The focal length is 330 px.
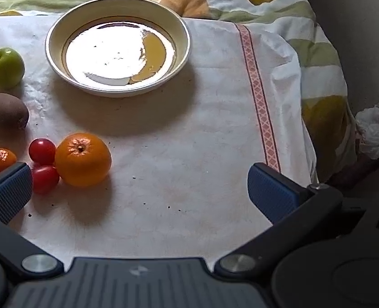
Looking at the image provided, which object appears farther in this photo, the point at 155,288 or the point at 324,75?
the point at 324,75

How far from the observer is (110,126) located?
392 mm

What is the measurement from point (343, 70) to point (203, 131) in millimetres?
834

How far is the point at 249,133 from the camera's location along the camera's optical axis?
0.413m

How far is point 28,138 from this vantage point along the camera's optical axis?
36.8 centimetres

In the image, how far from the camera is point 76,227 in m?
0.326

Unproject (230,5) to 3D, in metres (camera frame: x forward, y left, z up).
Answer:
(0.817, -0.117, 0.379)

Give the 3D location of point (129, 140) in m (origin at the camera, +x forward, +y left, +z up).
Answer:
(0.386, 0.069, 0.015)

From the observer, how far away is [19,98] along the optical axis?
1.291 feet

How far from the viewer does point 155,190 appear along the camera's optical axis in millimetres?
360

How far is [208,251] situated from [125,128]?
0.566ft

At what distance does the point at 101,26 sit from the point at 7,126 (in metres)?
0.220

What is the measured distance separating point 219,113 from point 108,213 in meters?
0.184

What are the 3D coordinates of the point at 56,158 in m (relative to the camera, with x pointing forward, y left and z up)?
(0.328, 0.135, -0.008)

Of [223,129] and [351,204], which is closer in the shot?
[351,204]

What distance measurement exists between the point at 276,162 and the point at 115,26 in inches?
11.96

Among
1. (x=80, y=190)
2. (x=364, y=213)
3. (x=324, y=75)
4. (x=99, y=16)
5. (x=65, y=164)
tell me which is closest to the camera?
(x=364, y=213)

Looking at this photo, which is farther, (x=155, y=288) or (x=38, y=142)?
(x=38, y=142)

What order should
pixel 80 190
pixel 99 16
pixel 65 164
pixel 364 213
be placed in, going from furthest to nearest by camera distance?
pixel 99 16 > pixel 80 190 > pixel 65 164 > pixel 364 213

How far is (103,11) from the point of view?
472 millimetres

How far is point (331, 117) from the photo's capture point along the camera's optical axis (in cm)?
68.1

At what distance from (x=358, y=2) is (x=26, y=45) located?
0.953 metres

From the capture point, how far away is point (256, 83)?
1.496 feet
